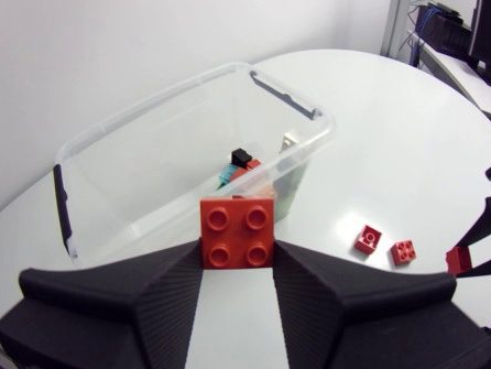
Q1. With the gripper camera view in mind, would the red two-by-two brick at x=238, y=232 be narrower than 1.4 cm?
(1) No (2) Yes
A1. 1

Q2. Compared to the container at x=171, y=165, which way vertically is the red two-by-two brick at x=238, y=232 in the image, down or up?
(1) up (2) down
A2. 2

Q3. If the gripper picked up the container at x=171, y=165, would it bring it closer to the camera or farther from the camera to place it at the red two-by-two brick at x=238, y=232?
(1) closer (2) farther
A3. 1

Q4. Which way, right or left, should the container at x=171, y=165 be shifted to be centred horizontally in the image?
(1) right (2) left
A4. 1

